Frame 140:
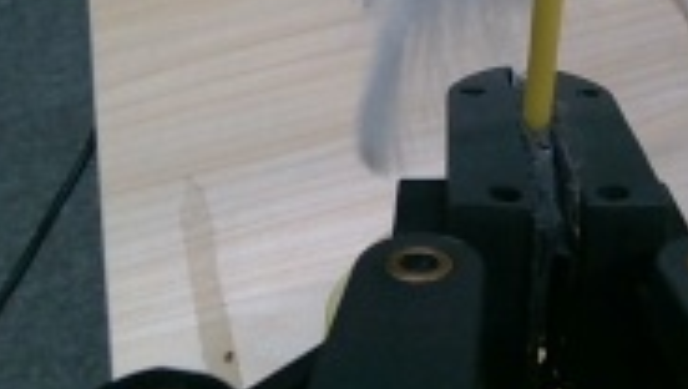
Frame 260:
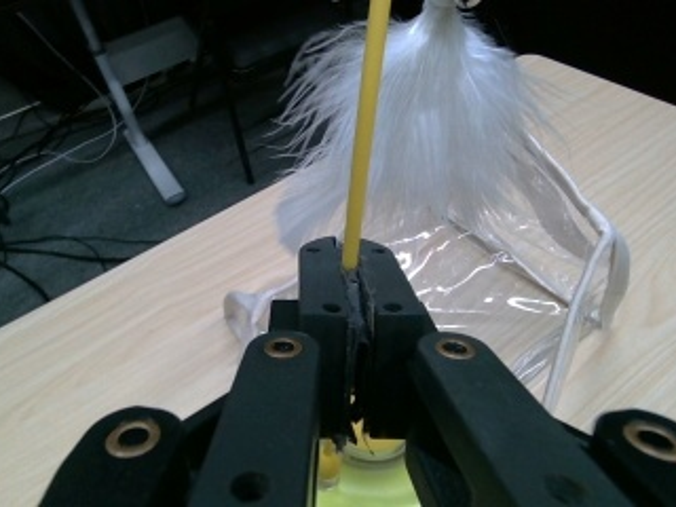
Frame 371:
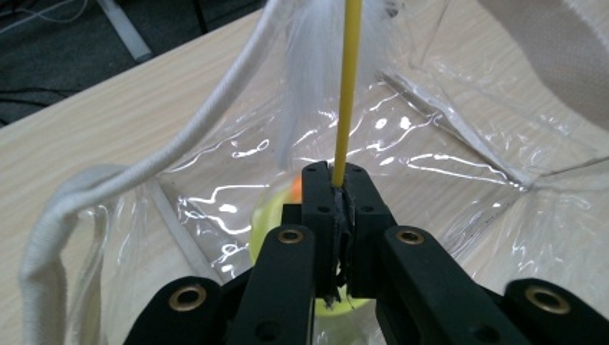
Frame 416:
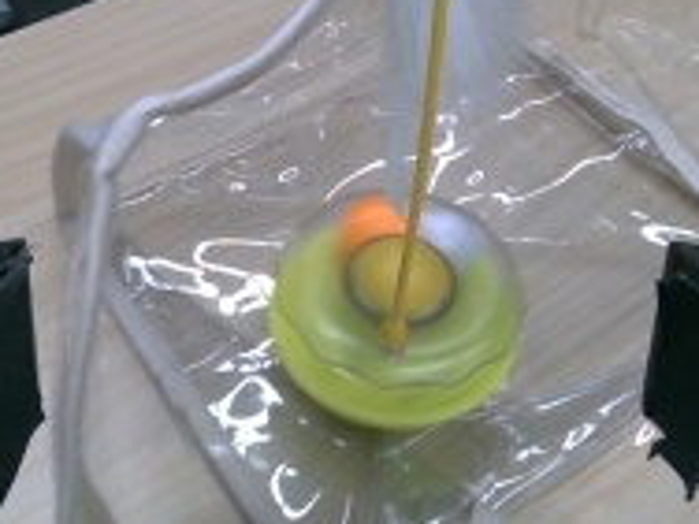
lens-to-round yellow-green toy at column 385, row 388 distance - 11 in
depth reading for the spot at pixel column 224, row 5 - 17 in
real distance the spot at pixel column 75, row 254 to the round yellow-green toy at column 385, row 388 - 6 in
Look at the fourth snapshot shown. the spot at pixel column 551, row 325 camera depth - 13 in
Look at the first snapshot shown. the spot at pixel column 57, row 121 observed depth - 45 in
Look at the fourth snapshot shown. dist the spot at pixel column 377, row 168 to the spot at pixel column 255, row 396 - 5 in
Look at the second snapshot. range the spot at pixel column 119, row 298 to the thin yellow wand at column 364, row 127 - 17 in
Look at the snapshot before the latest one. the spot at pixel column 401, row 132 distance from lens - 11 in
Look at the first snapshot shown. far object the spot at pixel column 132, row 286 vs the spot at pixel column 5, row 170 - The spot at pixel column 5, row 170
